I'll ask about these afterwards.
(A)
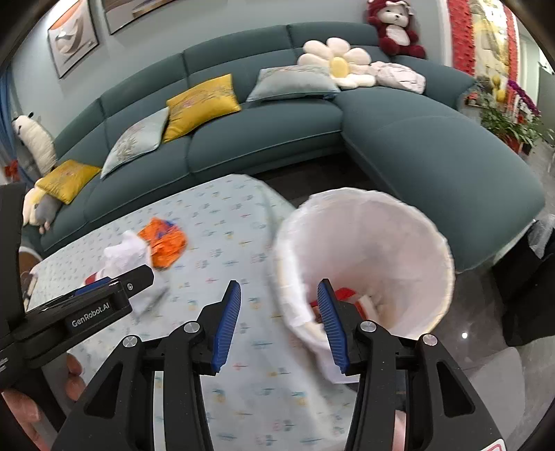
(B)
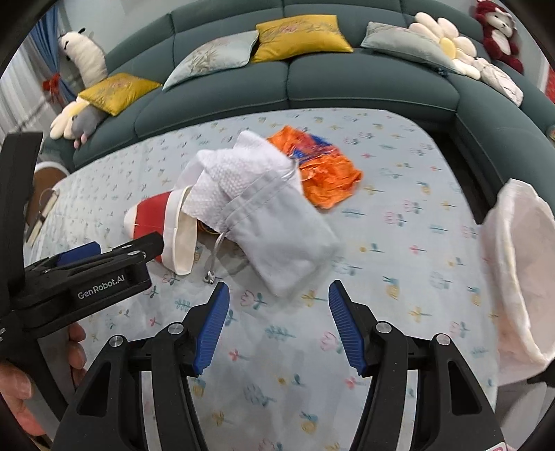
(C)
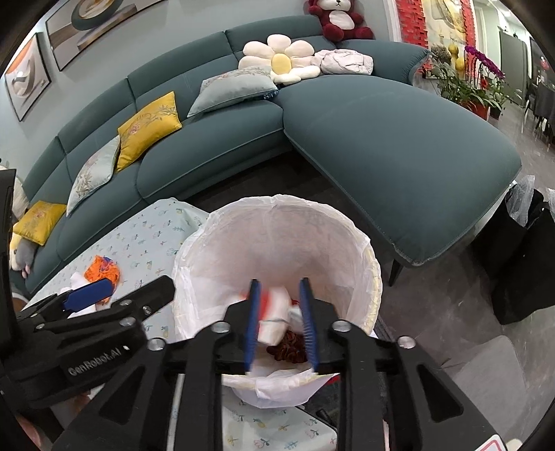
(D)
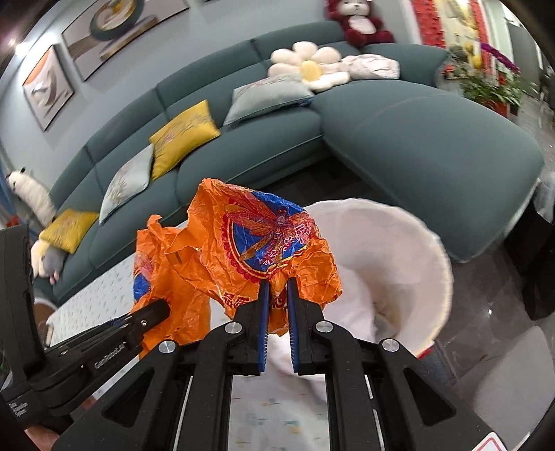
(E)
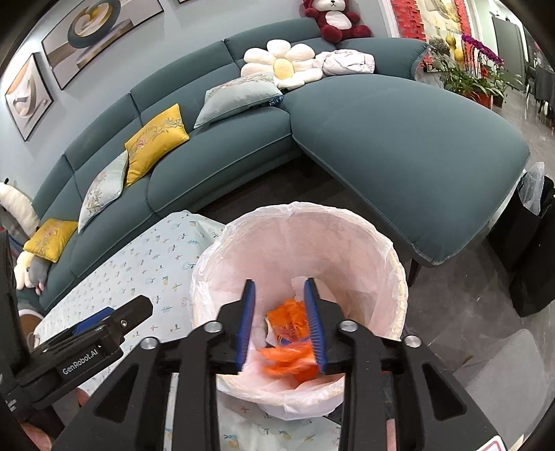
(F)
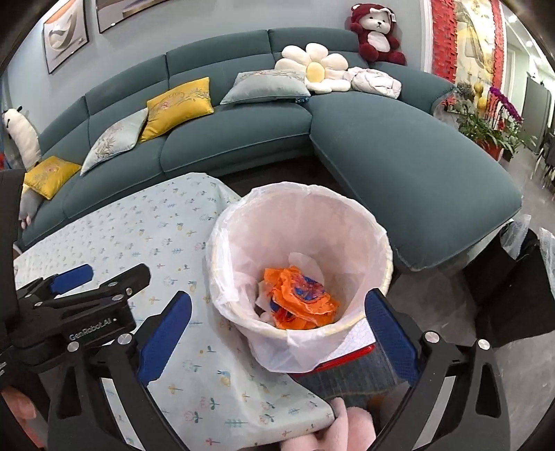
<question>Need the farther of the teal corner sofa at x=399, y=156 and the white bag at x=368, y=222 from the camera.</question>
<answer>The teal corner sofa</answer>
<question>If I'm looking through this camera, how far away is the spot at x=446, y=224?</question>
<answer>15.4 in</answer>
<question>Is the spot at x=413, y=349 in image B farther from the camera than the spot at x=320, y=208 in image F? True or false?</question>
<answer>False</answer>
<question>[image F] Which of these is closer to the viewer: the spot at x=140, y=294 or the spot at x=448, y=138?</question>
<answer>The spot at x=140, y=294</answer>
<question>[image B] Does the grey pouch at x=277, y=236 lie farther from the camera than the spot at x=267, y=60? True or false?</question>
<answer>False</answer>
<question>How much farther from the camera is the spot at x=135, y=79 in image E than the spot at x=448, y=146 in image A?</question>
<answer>18.7 in</answer>
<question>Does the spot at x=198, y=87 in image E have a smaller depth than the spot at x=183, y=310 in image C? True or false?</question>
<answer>False</answer>
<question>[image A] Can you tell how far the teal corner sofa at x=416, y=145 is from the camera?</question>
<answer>19.9 in</answer>
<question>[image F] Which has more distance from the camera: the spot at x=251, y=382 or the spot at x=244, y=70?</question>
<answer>The spot at x=244, y=70</answer>
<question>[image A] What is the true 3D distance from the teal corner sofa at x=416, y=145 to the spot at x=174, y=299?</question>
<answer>28.0 in</answer>
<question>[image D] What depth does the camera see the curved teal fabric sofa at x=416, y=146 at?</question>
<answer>17.3 in</answer>
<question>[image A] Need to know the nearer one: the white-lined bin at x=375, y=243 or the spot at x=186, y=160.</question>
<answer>The white-lined bin at x=375, y=243</answer>
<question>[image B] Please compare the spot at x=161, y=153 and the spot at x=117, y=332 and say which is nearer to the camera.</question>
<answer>The spot at x=117, y=332</answer>
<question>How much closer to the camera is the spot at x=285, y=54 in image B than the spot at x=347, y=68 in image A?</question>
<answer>13.8 in</answer>
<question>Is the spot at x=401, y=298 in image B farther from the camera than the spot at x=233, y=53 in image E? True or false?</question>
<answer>False</answer>
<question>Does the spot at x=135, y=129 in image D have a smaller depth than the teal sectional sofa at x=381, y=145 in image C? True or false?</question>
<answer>False</answer>
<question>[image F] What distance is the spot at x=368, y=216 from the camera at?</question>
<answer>11.9 in</answer>
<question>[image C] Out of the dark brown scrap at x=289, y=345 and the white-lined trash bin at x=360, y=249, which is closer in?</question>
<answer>The white-lined trash bin</answer>
